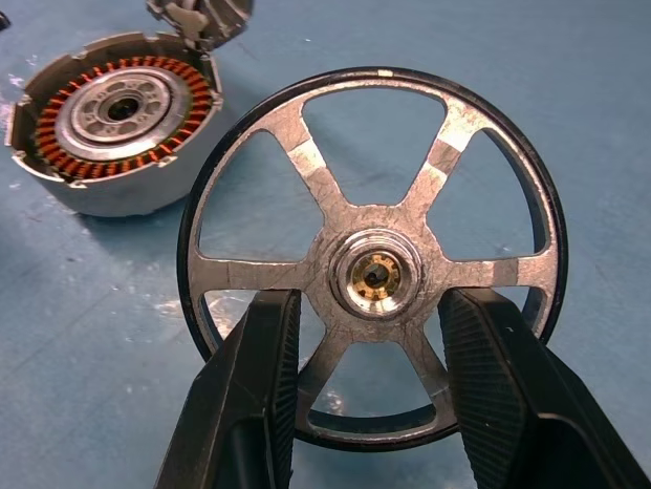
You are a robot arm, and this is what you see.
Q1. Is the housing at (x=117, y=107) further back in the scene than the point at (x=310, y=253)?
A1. Yes

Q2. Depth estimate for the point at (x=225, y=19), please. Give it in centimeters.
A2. About 16.9 cm.

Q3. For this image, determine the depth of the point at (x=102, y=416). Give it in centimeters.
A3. Somewhere near 15.2 cm.

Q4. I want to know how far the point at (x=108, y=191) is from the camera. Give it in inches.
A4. Approximately 6.7 in.

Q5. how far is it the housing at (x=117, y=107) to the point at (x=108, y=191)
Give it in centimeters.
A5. The distance is about 5.3 cm.

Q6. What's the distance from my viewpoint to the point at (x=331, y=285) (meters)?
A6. The camera is 0.089 m from the point at (x=331, y=285).

